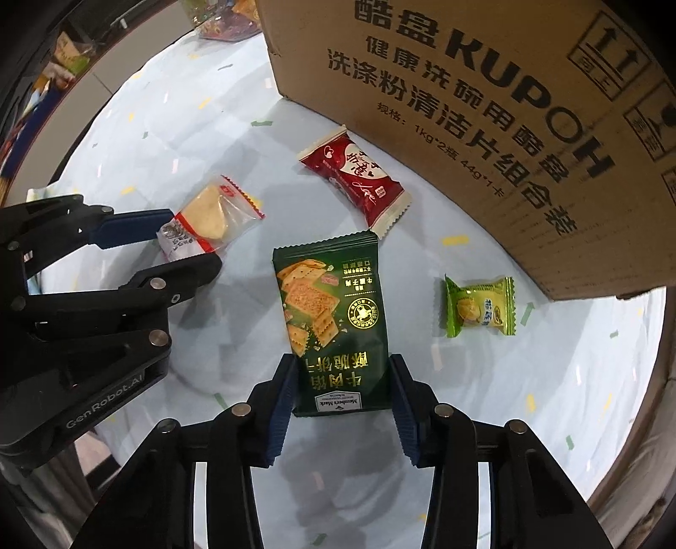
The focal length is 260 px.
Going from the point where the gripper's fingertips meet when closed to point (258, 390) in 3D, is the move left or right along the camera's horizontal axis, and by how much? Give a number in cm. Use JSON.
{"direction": "left", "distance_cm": 3.1}

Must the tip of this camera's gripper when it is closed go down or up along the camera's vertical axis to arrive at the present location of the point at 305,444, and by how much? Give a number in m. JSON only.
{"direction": "down", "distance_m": 0.034}

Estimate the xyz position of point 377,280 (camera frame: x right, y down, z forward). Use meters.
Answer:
(0.015, -0.004, 0.106)

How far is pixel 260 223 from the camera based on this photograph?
0.116m

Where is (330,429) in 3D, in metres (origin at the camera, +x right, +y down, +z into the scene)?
(-0.005, 0.062, 0.105)

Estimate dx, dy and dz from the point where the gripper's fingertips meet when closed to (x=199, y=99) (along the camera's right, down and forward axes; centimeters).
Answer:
(-10.5, -17.6, 0.1)

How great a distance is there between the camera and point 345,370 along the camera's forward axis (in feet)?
0.345

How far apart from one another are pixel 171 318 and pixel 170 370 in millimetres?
27

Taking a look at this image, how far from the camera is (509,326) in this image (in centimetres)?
10.2

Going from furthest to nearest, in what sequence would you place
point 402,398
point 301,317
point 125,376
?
point 301,317 > point 402,398 > point 125,376

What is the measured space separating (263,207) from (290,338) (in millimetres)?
63

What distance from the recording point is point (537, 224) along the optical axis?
8.4cm

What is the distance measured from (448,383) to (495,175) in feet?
0.300

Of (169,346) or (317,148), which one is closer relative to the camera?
(169,346)

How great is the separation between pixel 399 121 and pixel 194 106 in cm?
14.7

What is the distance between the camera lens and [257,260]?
11.4 centimetres

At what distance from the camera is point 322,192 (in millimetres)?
117

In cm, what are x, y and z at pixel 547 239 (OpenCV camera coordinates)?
(8.9, -2.2, 8.5)

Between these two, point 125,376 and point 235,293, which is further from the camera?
point 235,293

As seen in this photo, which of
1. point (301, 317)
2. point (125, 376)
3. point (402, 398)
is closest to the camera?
point (125, 376)

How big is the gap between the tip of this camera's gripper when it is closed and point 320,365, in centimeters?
2.6

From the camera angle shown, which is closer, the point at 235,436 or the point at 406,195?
the point at 235,436

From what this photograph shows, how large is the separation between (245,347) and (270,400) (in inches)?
1.41

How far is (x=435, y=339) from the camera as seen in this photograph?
10.8 cm

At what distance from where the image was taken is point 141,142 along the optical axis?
128mm

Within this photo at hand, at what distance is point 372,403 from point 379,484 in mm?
47

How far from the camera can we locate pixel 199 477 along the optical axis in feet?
0.333
